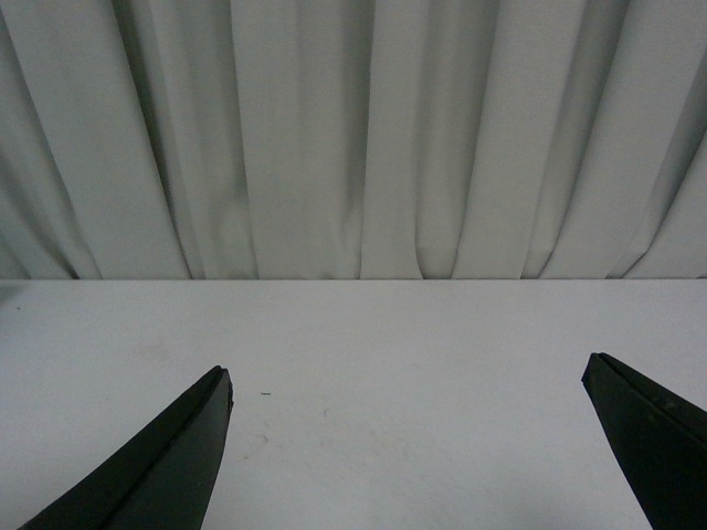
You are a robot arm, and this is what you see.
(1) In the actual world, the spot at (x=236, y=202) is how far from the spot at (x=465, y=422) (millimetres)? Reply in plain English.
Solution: The spot at (x=236, y=202) and the spot at (x=465, y=422) are 362 millimetres apart.
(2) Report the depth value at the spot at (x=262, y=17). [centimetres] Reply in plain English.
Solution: From the lens, the spot at (x=262, y=17) is about 40.6 centimetres away.
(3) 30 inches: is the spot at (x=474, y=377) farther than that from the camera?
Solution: no
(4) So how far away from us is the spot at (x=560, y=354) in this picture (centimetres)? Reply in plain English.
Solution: Along the camera's viewing axis, the spot at (x=560, y=354) is 48.1 centimetres out.
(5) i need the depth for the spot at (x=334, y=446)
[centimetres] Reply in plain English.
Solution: The distance between the lens and the spot at (x=334, y=446) is 38.0 centimetres.
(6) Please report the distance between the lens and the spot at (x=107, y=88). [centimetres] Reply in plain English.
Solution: The spot at (x=107, y=88) appears at a camera distance of 45.2 centimetres.
